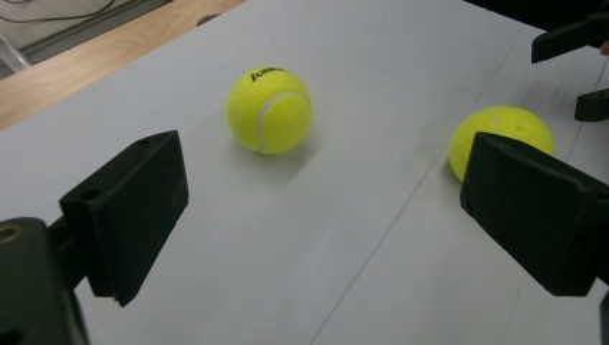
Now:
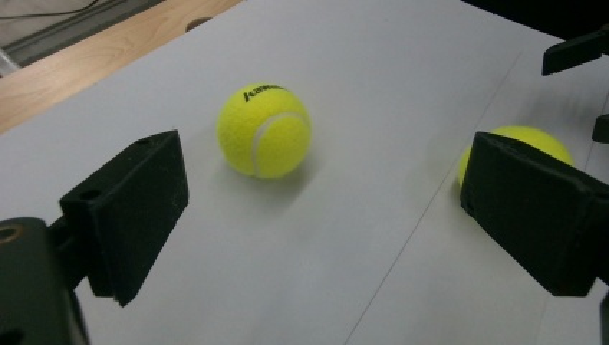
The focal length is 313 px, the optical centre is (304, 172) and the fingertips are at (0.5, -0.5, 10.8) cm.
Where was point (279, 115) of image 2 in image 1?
[282, 93]
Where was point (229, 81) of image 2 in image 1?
[237, 68]
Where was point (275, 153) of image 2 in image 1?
[278, 127]
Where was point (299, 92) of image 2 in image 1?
[301, 76]
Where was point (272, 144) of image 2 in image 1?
[276, 119]
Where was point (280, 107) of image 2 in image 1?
[284, 86]
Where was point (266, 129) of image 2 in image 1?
[271, 105]
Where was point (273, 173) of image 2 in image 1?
[277, 148]
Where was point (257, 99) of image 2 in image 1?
[263, 79]
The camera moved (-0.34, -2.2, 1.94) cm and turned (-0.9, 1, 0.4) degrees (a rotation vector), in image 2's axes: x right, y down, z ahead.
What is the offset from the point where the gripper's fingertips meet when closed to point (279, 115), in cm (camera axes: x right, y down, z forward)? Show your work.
Same point in image 1: (282, 93)
Lens distortion: small
With the camera's turn undone = (282, 93) rotated by (0.9, -1, -0.4) degrees = (276, 88)
Shift in y = 88 − 115 = -27 px
Pixels from centre = 88 − 172 = -84 px
Depth = (focal length × move down − pixels from centre × move ahead) / shift = (313 × (-2.2) − (-84) × 1.94) / (-27) = (-688.6 − (-162.96)) / (-27) = -525.64 / (-27) = 19.5 cm
Right of the camera = (x − centre x) × depth / focal length = (279 − 304) × 19.5 / 313 = -1.6 cm
Down from the camera = (y − centre y) × depth / focal length = (115 − 172) × 19.5 / 313 = -3.6 cm
Offset = (right, down, depth) − fingertips = (-1.6, -3.6, 19.5) − (0.5, -0.5, 10.8) = (-2.1, -3.1, 8.7) cm
Would closing now pinch that exact spot? no
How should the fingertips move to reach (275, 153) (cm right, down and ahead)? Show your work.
Same point in image 1: (278, 127)
Lens distortion: small
With the camera's turn undone = (278, 127) rotated by (0.9, -1, -0.4) degrees = (272, 122)
Shift in y = 122 − 153 = -31 px
Pixels from centre = 122 − 172 = -50 px
Depth = (focal length × move down − pixels from centre × move ahead) / shift = (313 × (-2.2) − (-50) × 1.94) / (-31) = (-688.6 − (-97)) / (-31) = -591.6 / (-31) = 19.1 cm
Right of the camera = (x − centre x) × depth / focal length = (275 − 304) × 19.1 / 313 = -1.8 cm
Down from the camera = (y − centre y) × depth / focal length = (153 − 172) × 19.1 / 313 = -1.2 cm
Offset = (right, down, depth) − fingertips = (-1.8, -1.2, 19.1) − (0.5, -0.5, 10.8) = (-2.3, -0.7, 8.3) cm
Would closing now pinch that exact spot? no
